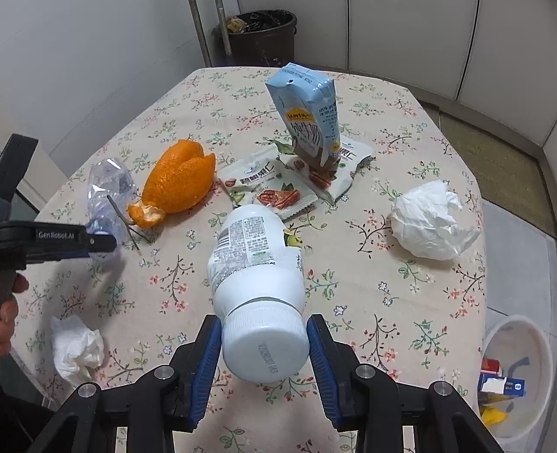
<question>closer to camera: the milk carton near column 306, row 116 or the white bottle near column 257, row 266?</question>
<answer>The white bottle is in front.</answer>
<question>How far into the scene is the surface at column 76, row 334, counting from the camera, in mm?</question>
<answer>About 183mm from the camera.</answer>
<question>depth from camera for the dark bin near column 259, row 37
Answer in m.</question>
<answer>The depth is 0.618m.</answer>
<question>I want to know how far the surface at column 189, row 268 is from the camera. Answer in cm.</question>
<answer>That's 25.0cm.</answer>
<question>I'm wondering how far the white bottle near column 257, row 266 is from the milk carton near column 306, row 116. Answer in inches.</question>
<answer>Estimated: 6.0in.</answer>
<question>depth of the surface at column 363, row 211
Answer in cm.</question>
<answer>The camera is 26.7cm from the surface at column 363, row 211.</answer>
